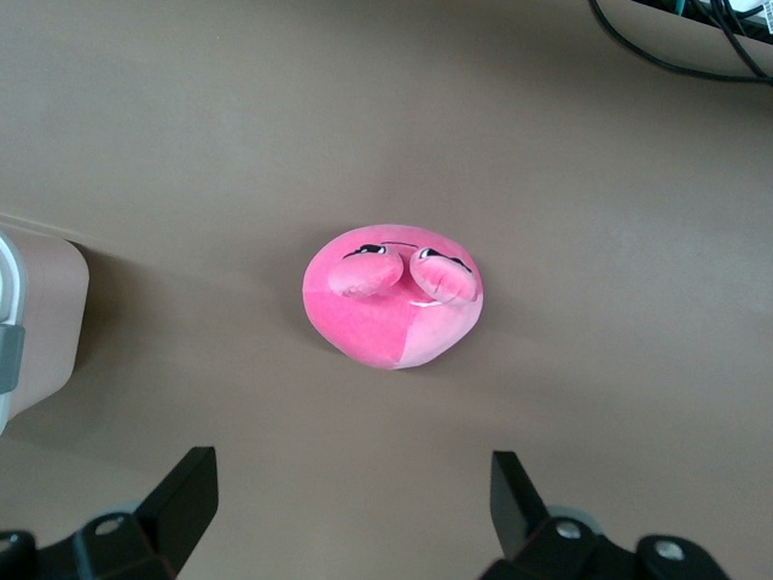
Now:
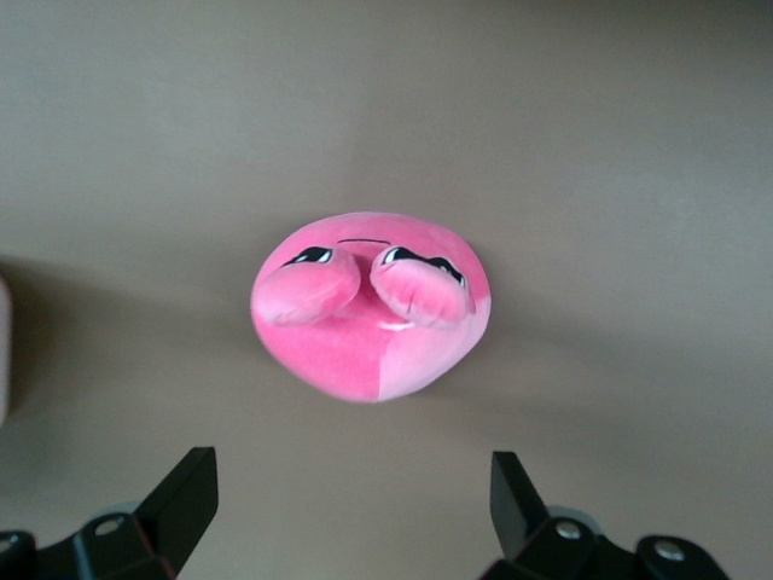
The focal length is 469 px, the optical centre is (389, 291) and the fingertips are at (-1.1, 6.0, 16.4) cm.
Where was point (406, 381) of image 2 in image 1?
[422, 348]
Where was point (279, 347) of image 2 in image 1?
[328, 319]
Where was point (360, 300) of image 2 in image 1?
[399, 284]
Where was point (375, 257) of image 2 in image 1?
[412, 254]
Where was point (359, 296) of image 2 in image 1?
[400, 280]
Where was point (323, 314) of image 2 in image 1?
[376, 290]
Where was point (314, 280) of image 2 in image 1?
[378, 264]
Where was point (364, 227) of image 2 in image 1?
[398, 234]
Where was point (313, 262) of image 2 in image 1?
[375, 253]
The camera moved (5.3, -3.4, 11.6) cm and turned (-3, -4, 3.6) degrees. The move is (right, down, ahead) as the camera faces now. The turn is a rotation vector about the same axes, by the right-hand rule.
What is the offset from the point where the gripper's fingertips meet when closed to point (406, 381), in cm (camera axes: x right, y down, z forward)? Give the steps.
Same point in image 1: (422, 348)
Lens distortion: small
Corrected for the turn = (422, 348) rotated by (3, 4, -3.6) degrees = (458, 320)
Shift in y = 320 - 381 = -61 px
Pixels from centre = 320 - 291 = 29 px
Depth = (focal length * move down - pixels from centre * move ahead) / shift = (469 * (-3.4) - 29 * 11.6) / (-61) = (-1594.6 - 336.4) / (-61) = -1931 / (-61) = 31.7 cm
Right of the camera = (x - centre x) * depth / focal length = (406 - 389) * 31.7 / 469 = 1.1 cm
Down from the camera = (y - centre y) * depth / focal length = (381 - 291) * 31.7 / 469 = 6.1 cm
Offset = (right, down, depth) - fingertips = (1.1, 6.1, 31.7) - (-1.1, 6.0, 16.4) = (2.2, 0.1, 15.3) cm
Would closing now pinch that exact spot? no
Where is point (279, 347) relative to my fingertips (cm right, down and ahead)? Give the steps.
Same point in image 1: (328, 319)
Lens distortion: small
Corrected for the turn = (328, 319) rotated by (3, 4, -3.6) degrees = (362, 297)
Shift in x = 362 - 279 = 83 px
Pixels from centre = 362 - 389 = -27 px
Depth = (focal length * move right - pixels from centre * move ahead) / shift = (469 * 5.3 - (-27) * 11.6) / 83 = (2485.7 - (-313.2)) / 83 = 2798.9 / 83 = 33.7 cm
Right of the camera = (x - centre x) * depth / focal length = (279 - 389) * 33.7 / 469 = -7.9 cm
Down from the camera = (y - centre y) * depth / focal length = (347 - 291) * 33.7 / 469 = 4.0 cm
Offset = (right, down, depth) - fingertips = (-7.9, 4.0, 33.7) - (-1.1, 6.0, 16.4) = (-6.8, -2.0, 17.3) cm
Would closing now pinch that exact spot? no
